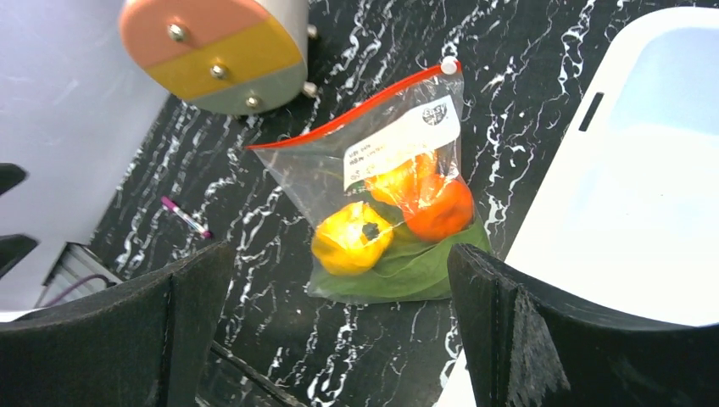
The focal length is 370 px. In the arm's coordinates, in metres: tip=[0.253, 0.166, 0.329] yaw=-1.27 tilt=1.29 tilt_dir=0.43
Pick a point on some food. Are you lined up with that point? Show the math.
Food: pixel (353, 237)
Spot straight below the gripper: (460, 315)
Offset right in the picture ~ -0.084 m
Offset up in the picture ~ 0.073 m
Picture right, in the arm's axes = (cos(yaw), sin(yaw)) = (cos(-1.27), sin(-1.27)) = (0.296, -0.955)
Picture up, in the arm's axes = (-sin(yaw), cos(yaw)) = (0.955, 0.296)
Move = offset right * picture right + offset up * picture up = -0.084 * (0.296, -0.955) + 0.073 * (0.955, 0.296) = (0.045, 0.102) m
Target = tip + move = (0.253, 0.166) + (0.045, 0.102) = (0.298, 0.268) m
Length of the move = sqrt(0.045**2 + 0.102**2) = 0.111 m
Lined up (within 0.02 m)? 0.111 >= 0.02, so no
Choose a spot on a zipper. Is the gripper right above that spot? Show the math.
Zipper: pixel (432, 71)
Spot straight below the gripper: (460, 315)
Offset right in the picture ~ 0.019 m (measured parallel to the ground, though from here the point appears left of the landing spot)
Offset up in the picture ~ 0.230 m
Picture right, in the arm's axes = (cos(yaw), sin(yaw)) = (cos(-1.27), sin(-1.27)) = (0.296, -0.955)
Picture up, in the arm's axes = (-sin(yaw), cos(yaw)) = (0.955, 0.296)
Move = offset right * picture right + offset up * picture up = 0.019 * (0.296, -0.955) + 0.230 * (0.955, 0.296) = (0.225, 0.050) m
Target = tip + move = (0.253, 0.166) + (0.225, 0.050) = (0.478, 0.216) m
Length of the move = sqrt(0.225**2 + 0.050**2) = 0.230 m
Lined up (within 0.02 m)? 0.230 >= 0.02, so no
